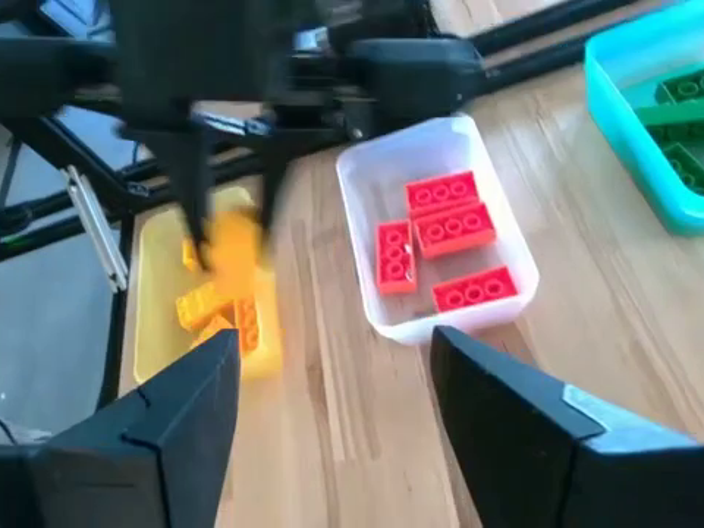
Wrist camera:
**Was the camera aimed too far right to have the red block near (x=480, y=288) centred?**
No.

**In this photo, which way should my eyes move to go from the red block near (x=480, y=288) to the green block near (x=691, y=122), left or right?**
Right.

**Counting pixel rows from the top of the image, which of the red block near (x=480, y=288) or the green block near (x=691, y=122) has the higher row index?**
The red block.

